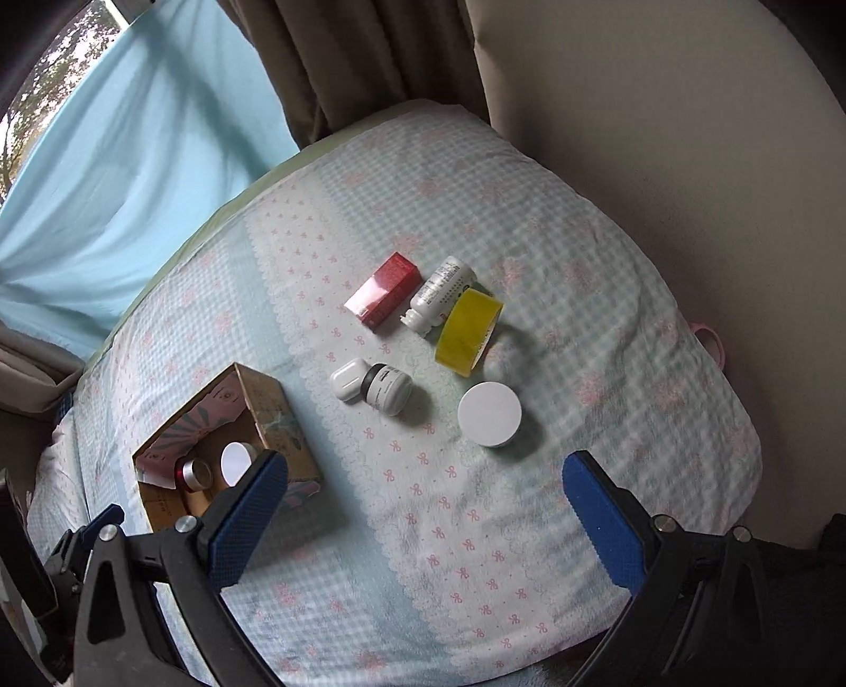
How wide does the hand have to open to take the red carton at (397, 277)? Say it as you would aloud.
Two inches
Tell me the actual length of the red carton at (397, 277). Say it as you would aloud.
Four inches
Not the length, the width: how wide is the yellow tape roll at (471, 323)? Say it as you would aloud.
Two inches
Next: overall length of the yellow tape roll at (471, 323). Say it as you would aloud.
Three inches
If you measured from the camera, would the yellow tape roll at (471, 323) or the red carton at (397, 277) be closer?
The yellow tape roll
